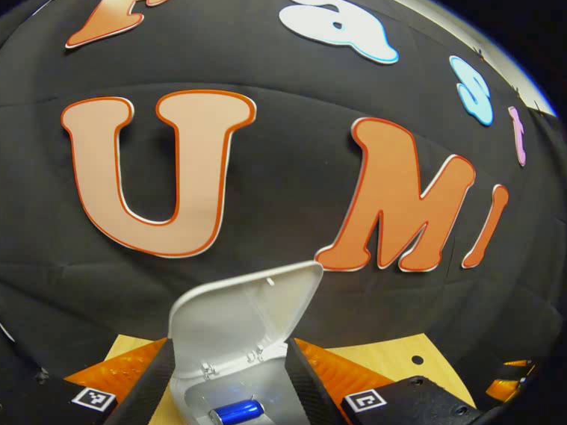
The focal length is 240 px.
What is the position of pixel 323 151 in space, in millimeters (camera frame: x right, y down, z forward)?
(63, -104, 354)

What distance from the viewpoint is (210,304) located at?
0.20 metres

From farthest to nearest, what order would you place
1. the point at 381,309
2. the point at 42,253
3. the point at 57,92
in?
the point at 381,309, the point at 42,253, the point at 57,92

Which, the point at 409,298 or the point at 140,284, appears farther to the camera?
the point at 409,298

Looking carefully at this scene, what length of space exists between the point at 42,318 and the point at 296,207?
2.242 ft

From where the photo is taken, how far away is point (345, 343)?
604 millimetres

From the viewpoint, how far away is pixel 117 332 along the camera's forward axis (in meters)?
0.48

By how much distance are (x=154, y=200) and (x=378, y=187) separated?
371 mm

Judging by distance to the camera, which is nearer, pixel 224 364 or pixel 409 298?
pixel 224 364

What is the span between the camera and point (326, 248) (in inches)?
16.54

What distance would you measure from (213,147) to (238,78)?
0.13 m

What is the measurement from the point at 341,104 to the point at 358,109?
0.101 ft

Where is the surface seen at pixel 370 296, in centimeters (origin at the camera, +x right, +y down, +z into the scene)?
(21.6, 21.5, 51.3)

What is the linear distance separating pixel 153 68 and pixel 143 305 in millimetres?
547

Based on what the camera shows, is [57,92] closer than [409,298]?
Yes

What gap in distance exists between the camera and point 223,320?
224 mm

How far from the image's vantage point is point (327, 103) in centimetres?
32.9

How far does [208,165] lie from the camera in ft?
1.06

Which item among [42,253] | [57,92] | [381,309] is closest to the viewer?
[57,92]

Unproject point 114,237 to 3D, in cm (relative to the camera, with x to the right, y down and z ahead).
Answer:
(-29.9, 4.5, 34.9)

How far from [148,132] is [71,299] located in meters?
0.47

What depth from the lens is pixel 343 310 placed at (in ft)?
1.70

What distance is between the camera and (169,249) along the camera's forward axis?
0.37 m
